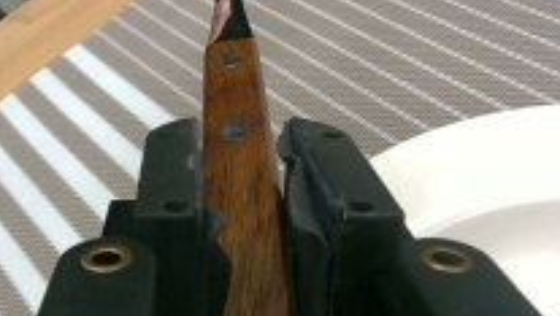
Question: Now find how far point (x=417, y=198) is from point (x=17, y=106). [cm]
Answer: 21.2

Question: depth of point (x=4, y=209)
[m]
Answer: 0.256

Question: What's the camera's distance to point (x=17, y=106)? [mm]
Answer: 295

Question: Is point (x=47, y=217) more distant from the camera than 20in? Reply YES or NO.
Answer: NO

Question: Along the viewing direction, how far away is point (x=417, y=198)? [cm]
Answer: 19.0

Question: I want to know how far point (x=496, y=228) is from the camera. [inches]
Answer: 7.5

